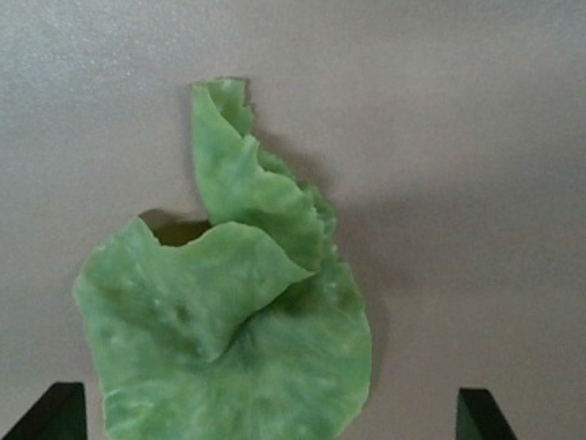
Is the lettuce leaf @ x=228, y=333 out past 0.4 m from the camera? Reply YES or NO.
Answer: NO
